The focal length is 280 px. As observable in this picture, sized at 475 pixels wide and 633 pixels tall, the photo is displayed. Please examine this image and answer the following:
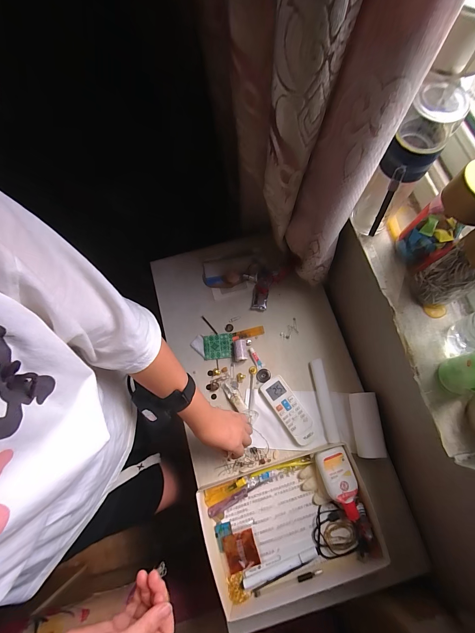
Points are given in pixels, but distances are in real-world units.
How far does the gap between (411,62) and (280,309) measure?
471 mm

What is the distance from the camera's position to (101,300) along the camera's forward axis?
0.307m

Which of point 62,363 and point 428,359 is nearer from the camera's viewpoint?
point 62,363

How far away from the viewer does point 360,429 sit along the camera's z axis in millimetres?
541

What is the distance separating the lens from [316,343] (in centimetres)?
64.0

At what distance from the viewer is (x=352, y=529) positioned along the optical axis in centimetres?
51.1

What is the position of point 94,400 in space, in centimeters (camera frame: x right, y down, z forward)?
(-16.1, 9.7, 31.9)

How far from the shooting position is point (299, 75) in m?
0.261

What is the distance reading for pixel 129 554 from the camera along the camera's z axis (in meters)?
1.080

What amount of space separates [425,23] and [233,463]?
642 mm

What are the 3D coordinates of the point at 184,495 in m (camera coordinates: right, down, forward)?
(-0.231, 0.799, 1.210)

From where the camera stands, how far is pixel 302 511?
20.76 inches

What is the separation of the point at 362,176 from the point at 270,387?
1.368 feet

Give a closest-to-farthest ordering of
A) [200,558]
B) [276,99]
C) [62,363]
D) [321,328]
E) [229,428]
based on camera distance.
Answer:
1. [62,363]
2. [276,99]
3. [229,428]
4. [321,328]
5. [200,558]

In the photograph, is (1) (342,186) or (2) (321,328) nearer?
(1) (342,186)

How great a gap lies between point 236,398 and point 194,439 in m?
0.119

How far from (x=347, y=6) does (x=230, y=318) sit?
0.515 metres

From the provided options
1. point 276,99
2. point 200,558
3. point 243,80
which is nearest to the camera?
point 276,99

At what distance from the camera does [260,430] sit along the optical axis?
0.577 metres

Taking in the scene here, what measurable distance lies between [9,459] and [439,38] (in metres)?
0.472

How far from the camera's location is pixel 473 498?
506 mm

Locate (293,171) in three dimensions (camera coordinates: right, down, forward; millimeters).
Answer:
(73, -185, 372)

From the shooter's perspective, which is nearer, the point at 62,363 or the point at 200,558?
the point at 62,363
